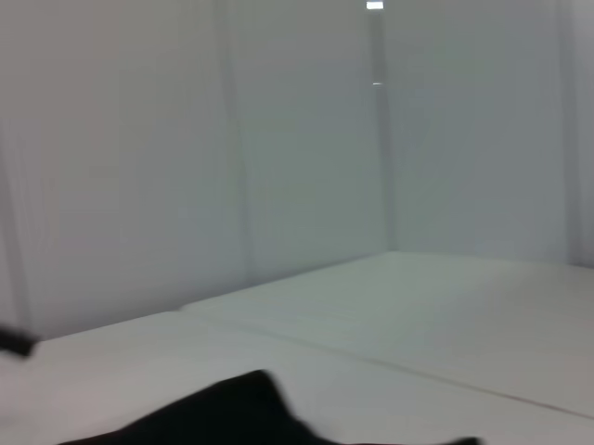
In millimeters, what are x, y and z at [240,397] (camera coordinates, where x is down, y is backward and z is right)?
(157, -511, -56)

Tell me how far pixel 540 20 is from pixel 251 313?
70.9 cm

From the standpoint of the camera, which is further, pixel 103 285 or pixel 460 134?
pixel 460 134

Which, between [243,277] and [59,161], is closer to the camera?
[59,161]

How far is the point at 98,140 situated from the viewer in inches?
35.17

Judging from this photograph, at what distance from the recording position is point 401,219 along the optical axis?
50.42 inches

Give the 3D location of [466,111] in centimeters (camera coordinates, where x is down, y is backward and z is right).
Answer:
(-22.2, -111.9, 32.4)

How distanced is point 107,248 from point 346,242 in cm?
53.6

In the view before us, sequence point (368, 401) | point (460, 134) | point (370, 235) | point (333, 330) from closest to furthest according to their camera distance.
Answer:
1. point (368, 401)
2. point (333, 330)
3. point (460, 134)
4. point (370, 235)

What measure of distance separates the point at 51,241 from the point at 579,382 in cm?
72.4

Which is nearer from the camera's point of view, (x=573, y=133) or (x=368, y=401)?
(x=368, y=401)

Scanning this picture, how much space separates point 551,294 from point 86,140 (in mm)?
747

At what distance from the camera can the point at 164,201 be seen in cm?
96.7

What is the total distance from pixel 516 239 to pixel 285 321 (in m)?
0.539

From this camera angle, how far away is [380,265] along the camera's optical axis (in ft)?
3.845

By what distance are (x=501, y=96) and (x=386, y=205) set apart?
1.173 feet

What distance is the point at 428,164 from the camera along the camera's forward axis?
1.203 meters

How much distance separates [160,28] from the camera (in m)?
0.946

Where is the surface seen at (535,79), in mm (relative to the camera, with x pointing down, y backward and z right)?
(-259, -1015, 415)

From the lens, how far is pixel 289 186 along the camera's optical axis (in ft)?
3.738

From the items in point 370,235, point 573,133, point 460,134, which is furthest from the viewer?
point 370,235

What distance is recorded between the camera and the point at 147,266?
952 mm

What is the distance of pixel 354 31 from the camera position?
1.225 meters
